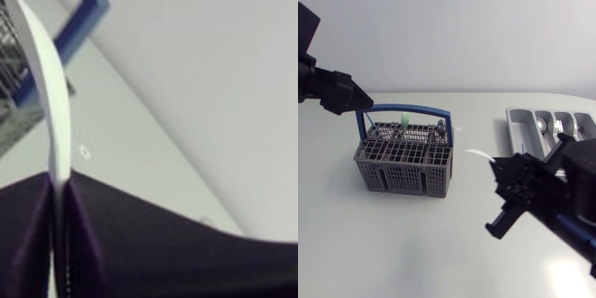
### Along the viewing direction, how far away is point (282, 89) in mm? Roughly is fine. Digits only.
697

### So how far away from us is point (273, 10) in this picture in mm? Roughly is fine. Digits only.
663

### depth of point (260, 165)
(Unit: mm) Roughly is fine. Digits only.
746

### Tell me the distance between the camera and point (193, 180). (Unit: mm) Roughly is fine. Digits only.
732

